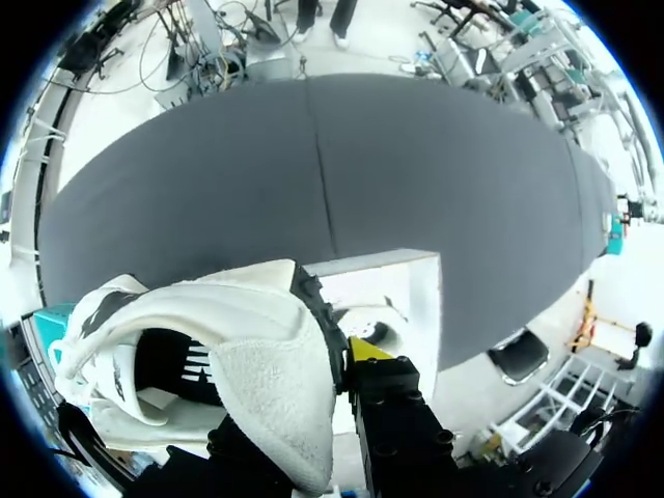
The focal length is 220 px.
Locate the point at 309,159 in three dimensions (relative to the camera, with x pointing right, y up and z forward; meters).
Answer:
(-0.040, 0.162, 0.343)

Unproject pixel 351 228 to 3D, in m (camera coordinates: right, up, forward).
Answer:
(0.030, 0.044, 0.361)

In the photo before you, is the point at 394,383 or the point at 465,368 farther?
the point at 465,368

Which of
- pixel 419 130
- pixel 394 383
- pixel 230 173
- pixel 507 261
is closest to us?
pixel 394 383

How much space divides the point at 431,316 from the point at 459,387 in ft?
1.315

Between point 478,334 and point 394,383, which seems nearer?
point 394,383

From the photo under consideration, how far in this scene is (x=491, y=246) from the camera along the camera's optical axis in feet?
1.332

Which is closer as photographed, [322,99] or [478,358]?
[322,99]

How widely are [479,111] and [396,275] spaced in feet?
1.614

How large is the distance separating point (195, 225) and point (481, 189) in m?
0.584

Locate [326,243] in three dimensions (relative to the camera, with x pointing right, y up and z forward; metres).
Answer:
(-0.012, 0.020, 0.357)

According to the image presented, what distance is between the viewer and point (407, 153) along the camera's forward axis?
1.194 ft

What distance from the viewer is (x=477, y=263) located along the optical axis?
15.87 inches

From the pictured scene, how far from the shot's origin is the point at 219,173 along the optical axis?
325 millimetres

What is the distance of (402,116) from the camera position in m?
0.358

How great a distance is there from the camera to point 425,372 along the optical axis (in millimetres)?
300

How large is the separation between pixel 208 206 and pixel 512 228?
671mm

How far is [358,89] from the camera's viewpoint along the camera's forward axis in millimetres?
343

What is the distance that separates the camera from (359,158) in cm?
35.4

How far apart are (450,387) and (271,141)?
72.3 centimetres

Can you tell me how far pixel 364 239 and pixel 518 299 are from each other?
489 millimetres

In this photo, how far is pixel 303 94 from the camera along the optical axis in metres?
0.331

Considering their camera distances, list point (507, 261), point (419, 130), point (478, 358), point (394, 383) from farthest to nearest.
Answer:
point (478, 358) > point (507, 261) > point (419, 130) > point (394, 383)
